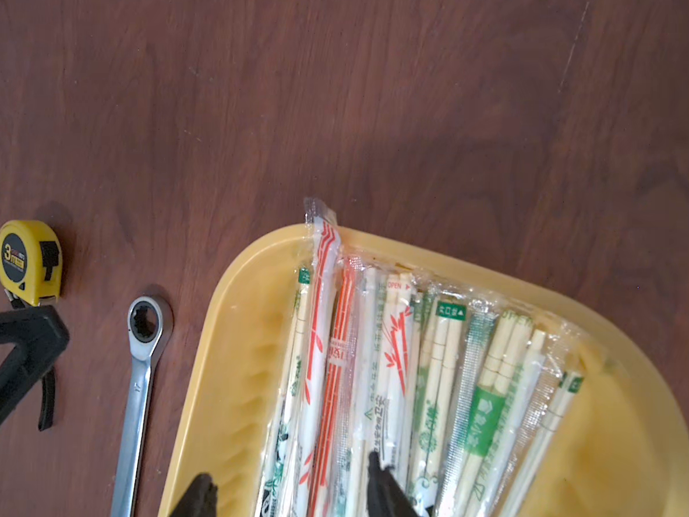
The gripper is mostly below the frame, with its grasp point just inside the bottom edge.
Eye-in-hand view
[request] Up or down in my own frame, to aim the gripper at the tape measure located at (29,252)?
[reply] Down.
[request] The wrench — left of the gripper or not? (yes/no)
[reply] Yes.
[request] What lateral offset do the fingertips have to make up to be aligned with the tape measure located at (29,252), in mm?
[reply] Left 198mm.
